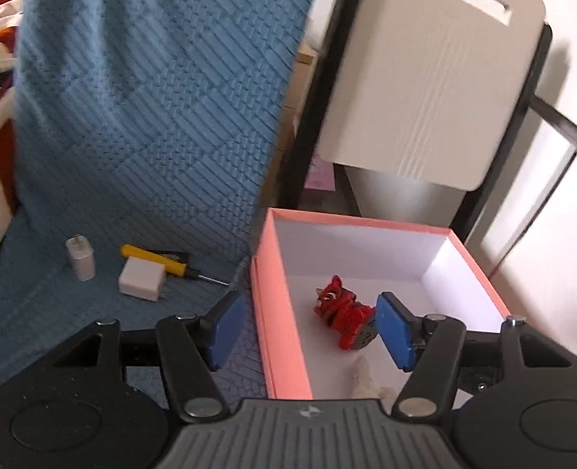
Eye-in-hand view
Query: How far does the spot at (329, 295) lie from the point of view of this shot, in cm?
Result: Estimated at 48.1 cm.
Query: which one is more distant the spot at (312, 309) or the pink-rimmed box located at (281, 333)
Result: The spot at (312, 309), by depth.
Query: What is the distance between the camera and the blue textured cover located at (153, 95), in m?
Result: The blue textured cover located at (153, 95) sits about 0.402 m away.
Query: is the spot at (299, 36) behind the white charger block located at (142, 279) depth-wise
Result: No.
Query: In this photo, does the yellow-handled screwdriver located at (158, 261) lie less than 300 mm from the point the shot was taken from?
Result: No.
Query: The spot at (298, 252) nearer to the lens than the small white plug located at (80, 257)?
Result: No.
